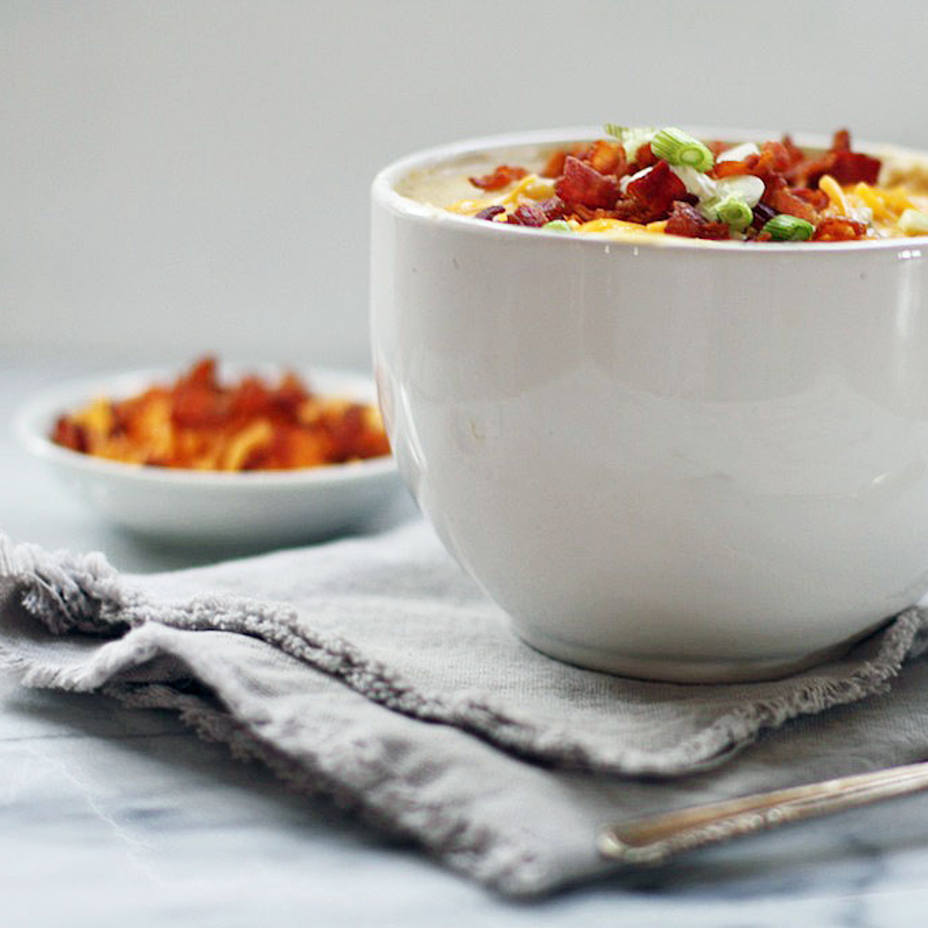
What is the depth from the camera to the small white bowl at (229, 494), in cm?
68.6
